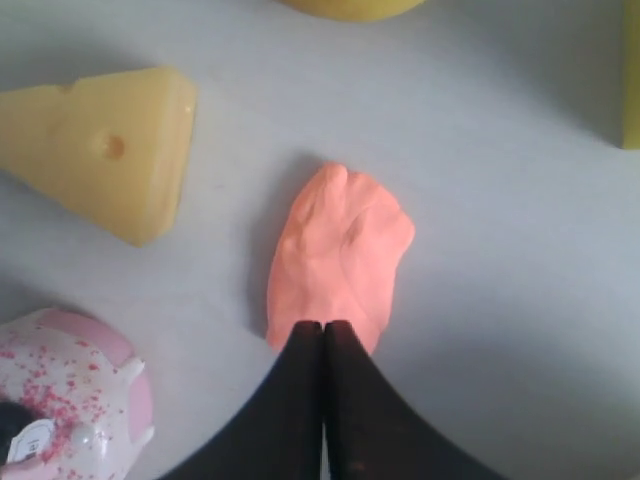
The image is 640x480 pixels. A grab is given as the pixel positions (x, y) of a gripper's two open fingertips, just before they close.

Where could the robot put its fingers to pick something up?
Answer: [[224, 250], [445, 288]]

